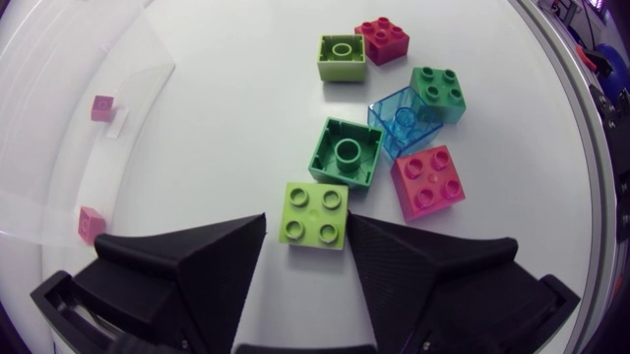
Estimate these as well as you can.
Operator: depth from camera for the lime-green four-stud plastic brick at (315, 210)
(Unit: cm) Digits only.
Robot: 10.3
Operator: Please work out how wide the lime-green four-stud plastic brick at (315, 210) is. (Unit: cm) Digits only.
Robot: 3.0
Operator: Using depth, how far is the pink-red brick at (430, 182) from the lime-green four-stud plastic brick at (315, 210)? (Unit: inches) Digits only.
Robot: 2.3
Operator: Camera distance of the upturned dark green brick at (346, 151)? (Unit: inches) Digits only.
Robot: 4.7
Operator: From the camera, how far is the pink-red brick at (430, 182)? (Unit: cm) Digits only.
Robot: 9.9
